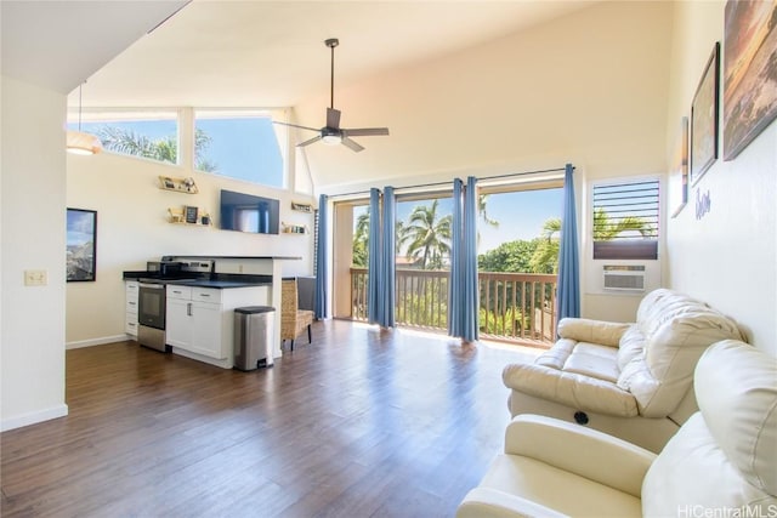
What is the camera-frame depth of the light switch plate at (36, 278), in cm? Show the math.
Edge pixels: (23, 278), (47, 278)
Actual size across the view ≈ 17.2 cm
Apparent size = 47 − 23 = 24 px
Focal length ≈ 350 px
Distance = focal length × actual size ÷ apparent size = 350 × 17.2 ÷ 24 = 250.8 cm
